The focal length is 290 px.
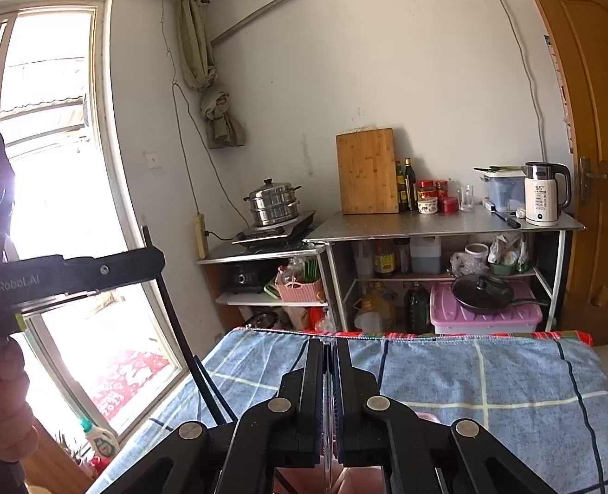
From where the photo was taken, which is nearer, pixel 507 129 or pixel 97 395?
pixel 507 129

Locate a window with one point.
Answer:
(48, 150)

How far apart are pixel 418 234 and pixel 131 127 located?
139.2cm

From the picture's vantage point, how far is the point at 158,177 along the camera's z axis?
1.278 meters

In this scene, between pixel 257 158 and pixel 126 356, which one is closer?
pixel 257 158

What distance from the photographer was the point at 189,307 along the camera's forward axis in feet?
4.664

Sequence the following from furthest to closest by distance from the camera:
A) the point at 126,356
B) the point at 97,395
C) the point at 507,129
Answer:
the point at 126,356, the point at 97,395, the point at 507,129

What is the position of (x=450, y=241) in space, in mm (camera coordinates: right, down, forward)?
(763, -44, 1355)

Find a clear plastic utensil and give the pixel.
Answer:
(327,451)

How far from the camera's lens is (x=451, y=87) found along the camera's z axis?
114.6cm

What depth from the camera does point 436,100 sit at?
1.204m

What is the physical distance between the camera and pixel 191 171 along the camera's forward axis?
146.3cm

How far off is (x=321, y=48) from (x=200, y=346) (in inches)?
71.27

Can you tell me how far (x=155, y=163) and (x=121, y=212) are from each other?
295 mm

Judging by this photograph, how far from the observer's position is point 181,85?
1347 millimetres

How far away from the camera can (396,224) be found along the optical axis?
47.36 inches

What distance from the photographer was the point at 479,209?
1.169 meters

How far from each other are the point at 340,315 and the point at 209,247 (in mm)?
814

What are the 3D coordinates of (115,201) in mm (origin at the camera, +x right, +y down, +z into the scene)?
(-900, -240, 1141)
